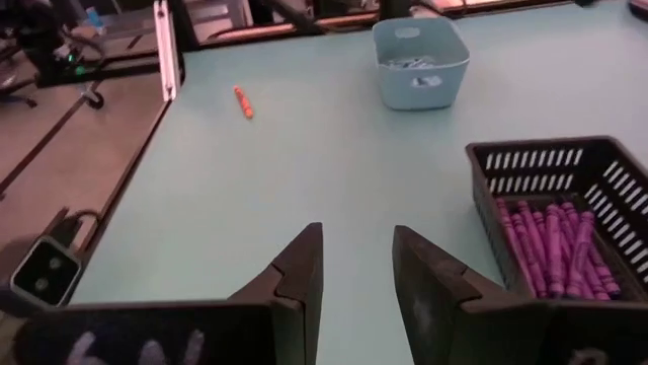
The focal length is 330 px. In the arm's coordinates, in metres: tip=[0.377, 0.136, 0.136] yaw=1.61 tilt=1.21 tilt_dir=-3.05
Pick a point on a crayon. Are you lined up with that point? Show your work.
Crayon: pixel (518, 224)
Spot straight below the gripper: below the image
Gap right in the image ≈ 0.121 m
Gap up in the image ≈ 0.101 m
Image right, in the arm's axes = (cos(yaw), sin(yaw)) = (cos(1.61), sin(1.61)) = (-0.039, 0.999)
Image up, in the arm's axes = (-sin(yaw), cos(yaw)) = (-0.999, -0.039)
Move = gap right * image right + gap up * image up = 0.121 * (-0.039, 0.999) + 0.101 * (-0.999, -0.039) = (-0.106, 0.117) m
Goal = tip + move = (0.377, 0.136) + (-0.106, 0.117) = (0.271, 0.253) m
Distance to move = sqrt((-0.106)^2 + 0.117^2) = 0.158 m
Lined up (within 0.02 m)? 0.158 >= 0.02, so no
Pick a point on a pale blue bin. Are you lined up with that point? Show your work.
Pale blue bin: pixel (408, 37)
Spot straight below the gripper: below the image
Gap right in the image ≈ 0.096 m
Gap up in the image ≈ 0.432 m
Image right, in the arm's axes = (cos(yaw), sin(yaw)) = (cos(1.61), sin(1.61)) = (-0.039, 0.999)
Image up, in the arm's axes = (-sin(yaw), cos(yaw)) = (-0.999, -0.039)
Move = gap right * image right + gap up * image up = 0.096 * (-0.039, 0.999) + 0.432 * (-0.999, -0.039) = (-0.435, 0.079) m
Goal = tip + move = (0.377, 0.136) + (-0.435, 0.079) = (-0.058, 0.215) m
Distance to move = sqrt((-0.435)^2 + 0.079^2) = 0.442 m
Lined up (within 0.02 m)? 0.442 >= 0.02, so no
